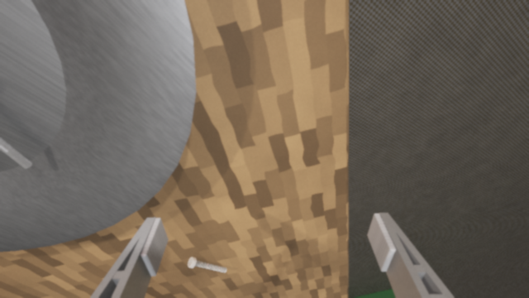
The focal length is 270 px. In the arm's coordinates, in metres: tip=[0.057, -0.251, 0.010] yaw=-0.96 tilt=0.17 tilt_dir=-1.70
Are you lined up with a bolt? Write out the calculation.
Bolt: at (205, 265)
Spot straight below the gripper: (256, 162)
Offset right in the image: about -0.046 m
Offset up in the image: about -0.100 m
Image right, in the arm's axes = (cos(yaw), sin(yaw)) = (cos(-0.96), sin(-0.96)) = (0.574, -0.819)
Image up, in the arm's axes = (-sin(yaw), cos(yaw)) = (0.819, 0.574)
Move = offset right * image right + offset up * image up = -0.046 * (0.574, -0.819) + (-0.100) * (0.819, 0.574) = (-0.108, -0.020) m
New position = tip + move = (0.057, -0.251) + (-0.108, -0.020) = (-0.051, -0.271) m
Distance to move = sqrt((-0.108)^2 + (-0.020)^2) = 0.110 m
Lined up (within 0.02 m)? 0.110 >= 0.02, so no
